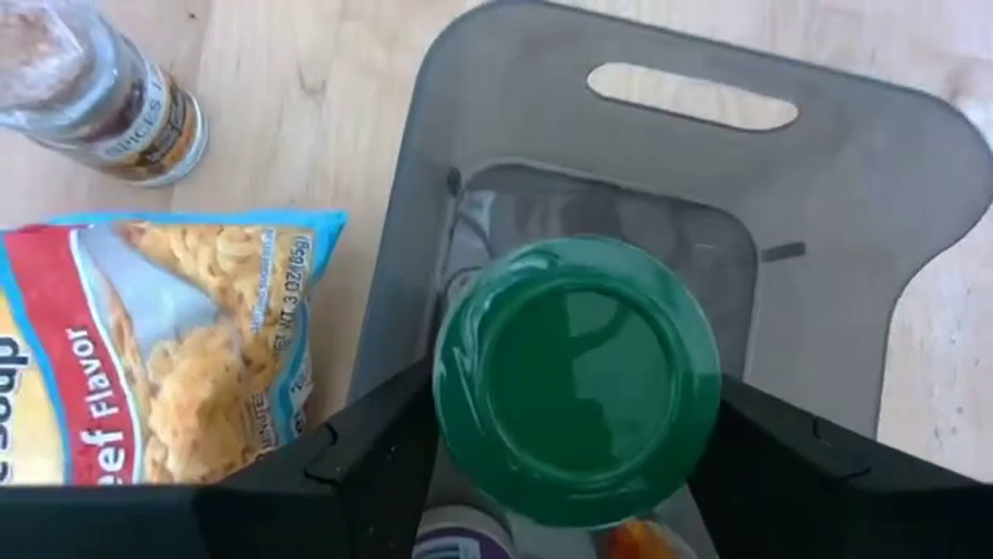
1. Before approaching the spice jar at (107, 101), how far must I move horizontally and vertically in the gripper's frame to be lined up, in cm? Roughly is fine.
left 12 / up 6
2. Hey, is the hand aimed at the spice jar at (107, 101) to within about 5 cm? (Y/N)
N
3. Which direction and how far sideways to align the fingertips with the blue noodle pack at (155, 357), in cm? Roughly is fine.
left 10
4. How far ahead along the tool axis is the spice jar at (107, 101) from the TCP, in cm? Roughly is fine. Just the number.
5
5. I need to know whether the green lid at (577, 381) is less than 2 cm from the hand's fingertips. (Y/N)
N
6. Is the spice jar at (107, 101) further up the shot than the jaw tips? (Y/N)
Y
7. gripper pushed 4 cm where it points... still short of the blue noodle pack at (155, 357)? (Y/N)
N
